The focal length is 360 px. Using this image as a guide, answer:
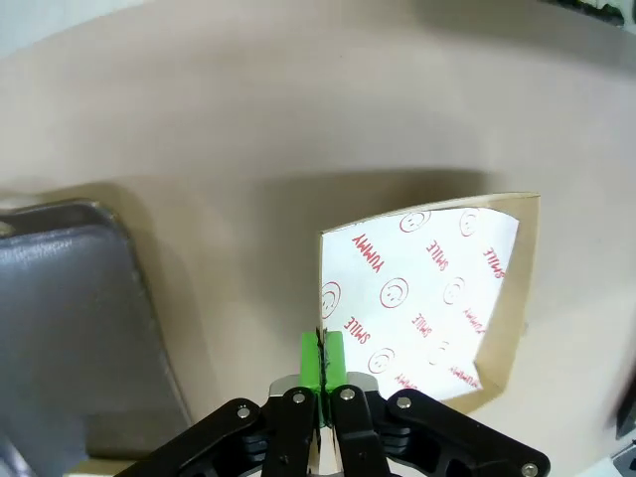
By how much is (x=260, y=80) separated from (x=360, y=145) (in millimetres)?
64

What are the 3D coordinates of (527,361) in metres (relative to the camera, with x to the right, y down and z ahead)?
(0.177, 0.099, 0.257)

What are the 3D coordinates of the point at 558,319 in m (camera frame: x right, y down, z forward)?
(0.200, 0.063, 0.247)

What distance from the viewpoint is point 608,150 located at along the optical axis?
204 mm

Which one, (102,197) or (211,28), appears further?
(102,197)

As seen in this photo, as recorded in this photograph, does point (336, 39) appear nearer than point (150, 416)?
Yes

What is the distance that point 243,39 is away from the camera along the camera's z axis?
165 millimetres

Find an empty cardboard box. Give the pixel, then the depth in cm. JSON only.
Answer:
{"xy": [427, 299], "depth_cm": 17.3}

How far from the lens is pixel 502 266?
0.615ft

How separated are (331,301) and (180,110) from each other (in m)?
0.126

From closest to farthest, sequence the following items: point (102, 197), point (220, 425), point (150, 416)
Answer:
point (220, 425) → point (102, 197) → point (150, 416)

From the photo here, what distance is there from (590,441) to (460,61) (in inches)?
20.04

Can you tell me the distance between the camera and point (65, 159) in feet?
0.568

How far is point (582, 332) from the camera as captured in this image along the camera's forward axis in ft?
0.844

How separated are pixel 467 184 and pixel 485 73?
0.228ft

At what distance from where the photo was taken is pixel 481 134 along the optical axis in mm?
193

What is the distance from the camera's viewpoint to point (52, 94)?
16.0 centimetres

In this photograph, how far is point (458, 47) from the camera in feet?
0.575
